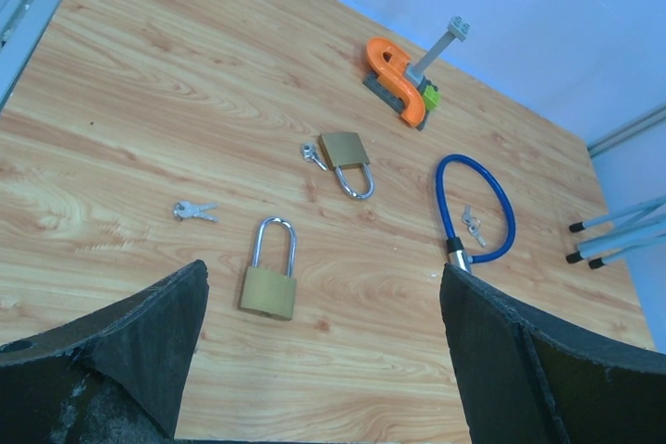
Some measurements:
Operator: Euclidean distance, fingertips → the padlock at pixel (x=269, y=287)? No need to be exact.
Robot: About 28cm.
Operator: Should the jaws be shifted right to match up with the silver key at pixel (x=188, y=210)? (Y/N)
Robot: N
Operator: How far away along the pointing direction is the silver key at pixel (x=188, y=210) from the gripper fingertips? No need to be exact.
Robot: 19cm or so.
